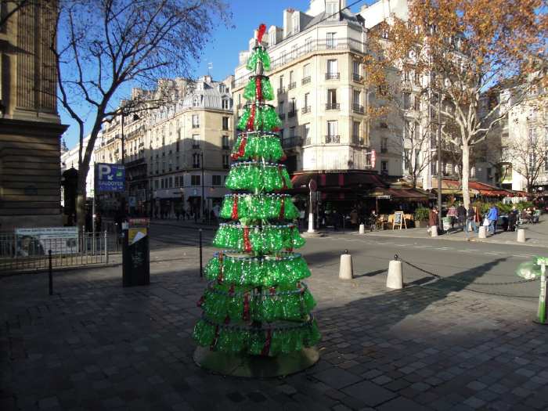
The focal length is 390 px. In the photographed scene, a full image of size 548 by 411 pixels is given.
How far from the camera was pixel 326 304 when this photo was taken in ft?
24.7

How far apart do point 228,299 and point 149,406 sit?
4.29 ft

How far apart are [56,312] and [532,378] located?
23.6ft

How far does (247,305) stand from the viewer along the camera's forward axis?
4406mm

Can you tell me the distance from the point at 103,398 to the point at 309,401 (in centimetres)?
203

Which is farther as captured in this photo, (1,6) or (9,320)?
(1,6)

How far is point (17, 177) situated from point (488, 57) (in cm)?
2481

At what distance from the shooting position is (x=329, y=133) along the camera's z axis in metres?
35.3

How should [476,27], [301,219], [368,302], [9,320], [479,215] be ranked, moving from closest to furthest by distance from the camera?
[9,320], [368,302], [476,27], [479,215], [301,219]

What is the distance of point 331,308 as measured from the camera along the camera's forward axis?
7.27 m

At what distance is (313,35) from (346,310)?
3362cm

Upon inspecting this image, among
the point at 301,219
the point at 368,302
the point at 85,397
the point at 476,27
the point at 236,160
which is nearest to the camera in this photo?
the point at 85,397

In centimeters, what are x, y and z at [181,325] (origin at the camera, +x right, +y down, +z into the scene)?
(-147, 190, 622)

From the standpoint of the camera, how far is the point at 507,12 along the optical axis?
753 inches

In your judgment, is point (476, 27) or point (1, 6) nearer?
point (1, 6)

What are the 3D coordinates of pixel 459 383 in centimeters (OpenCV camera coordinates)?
(200, 192, 420)

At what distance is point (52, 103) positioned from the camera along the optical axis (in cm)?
1956

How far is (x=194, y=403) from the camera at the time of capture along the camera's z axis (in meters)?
3.75

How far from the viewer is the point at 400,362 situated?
188 inches

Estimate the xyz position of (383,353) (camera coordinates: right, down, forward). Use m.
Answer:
(1.42, 1.91, 5.04)

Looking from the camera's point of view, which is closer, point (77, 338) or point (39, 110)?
point (77, 338)

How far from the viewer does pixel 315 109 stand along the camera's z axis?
115 ft

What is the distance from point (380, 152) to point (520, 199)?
29.3m
